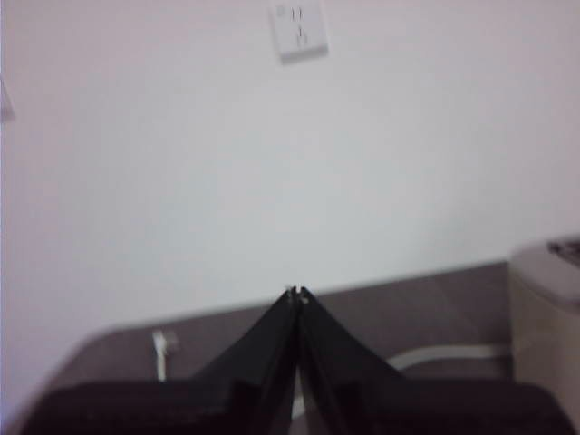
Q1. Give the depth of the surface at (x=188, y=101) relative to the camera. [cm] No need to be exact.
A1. Approximately 72 cm

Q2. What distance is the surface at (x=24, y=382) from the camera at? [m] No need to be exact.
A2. Approximately 0.85 m

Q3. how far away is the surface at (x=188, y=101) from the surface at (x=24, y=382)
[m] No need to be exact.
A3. Approximately 0.67 m

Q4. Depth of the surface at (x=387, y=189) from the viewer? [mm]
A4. Approximately 784 mm

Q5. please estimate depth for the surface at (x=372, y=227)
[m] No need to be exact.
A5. Approximately 0.80 m

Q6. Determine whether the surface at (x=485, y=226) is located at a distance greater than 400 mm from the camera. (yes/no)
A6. Yes

